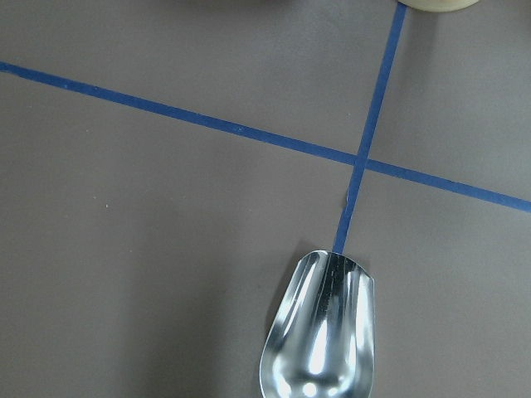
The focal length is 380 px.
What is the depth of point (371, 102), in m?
0.366
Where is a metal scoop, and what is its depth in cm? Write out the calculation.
Location: (318, 356)
Edges: (273, 324), (373, 324)
Apparent size = 373 - 273 = 100 px
True size ≈ 9.0 cm
Depth = focal length × true size / apparent size = 380 × 9.0 / 100 = 34.2 cm
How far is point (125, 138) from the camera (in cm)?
36.1
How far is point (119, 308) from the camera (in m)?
0.357
